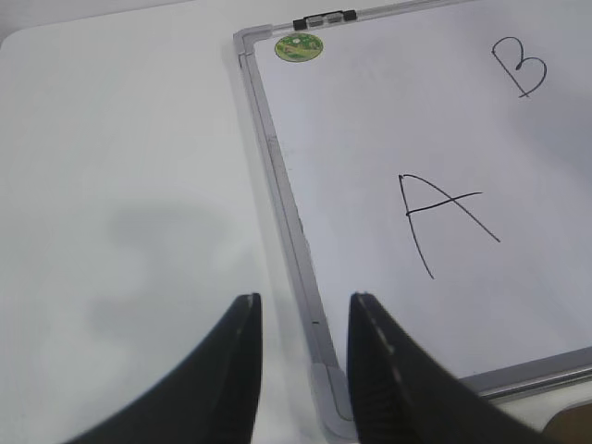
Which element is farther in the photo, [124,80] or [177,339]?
[124,80]

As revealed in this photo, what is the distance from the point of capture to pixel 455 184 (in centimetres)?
42.0

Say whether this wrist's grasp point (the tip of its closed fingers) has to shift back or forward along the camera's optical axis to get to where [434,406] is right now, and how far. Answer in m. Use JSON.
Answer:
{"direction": "back", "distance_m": 0.050}

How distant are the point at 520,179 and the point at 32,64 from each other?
581mm

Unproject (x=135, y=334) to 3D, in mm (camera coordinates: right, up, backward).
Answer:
(-122, -97, -348)

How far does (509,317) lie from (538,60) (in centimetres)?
33.5

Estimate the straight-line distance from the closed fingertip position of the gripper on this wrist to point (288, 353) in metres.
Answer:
0.224

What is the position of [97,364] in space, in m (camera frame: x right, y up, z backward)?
(-0.145, -0.115, -0.335)

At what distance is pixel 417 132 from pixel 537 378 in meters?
0.249

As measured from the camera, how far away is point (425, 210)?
0.403m

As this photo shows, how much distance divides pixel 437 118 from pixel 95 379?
390mm

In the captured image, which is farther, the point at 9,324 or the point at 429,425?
the point at 9,324

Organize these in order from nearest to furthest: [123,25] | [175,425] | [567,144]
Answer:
1. [175,425]
2. [567,144]
3. [123,25]

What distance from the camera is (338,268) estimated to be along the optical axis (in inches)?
14.61

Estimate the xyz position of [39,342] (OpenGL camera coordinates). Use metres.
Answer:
(-0.194, -0.103, -0.348)

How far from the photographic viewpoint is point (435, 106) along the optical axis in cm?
48.7

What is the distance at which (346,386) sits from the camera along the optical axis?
315 mm

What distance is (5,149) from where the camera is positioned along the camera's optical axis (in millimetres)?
482

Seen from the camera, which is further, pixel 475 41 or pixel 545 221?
pixel 475 41

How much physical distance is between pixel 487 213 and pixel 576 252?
7.3 centimetres

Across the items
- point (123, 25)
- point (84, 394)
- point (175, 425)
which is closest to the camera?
point (175, 425)

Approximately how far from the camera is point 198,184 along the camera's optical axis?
439mm

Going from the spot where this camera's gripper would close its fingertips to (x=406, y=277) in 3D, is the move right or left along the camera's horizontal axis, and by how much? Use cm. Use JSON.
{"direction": "right", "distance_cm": 8.5}

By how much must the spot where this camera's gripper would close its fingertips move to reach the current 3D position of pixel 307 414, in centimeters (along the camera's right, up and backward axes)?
(0.5, -10.4, -18.7)

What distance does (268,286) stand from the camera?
36.8 cm

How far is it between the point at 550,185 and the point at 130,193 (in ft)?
1.274

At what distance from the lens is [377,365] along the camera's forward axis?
86mm
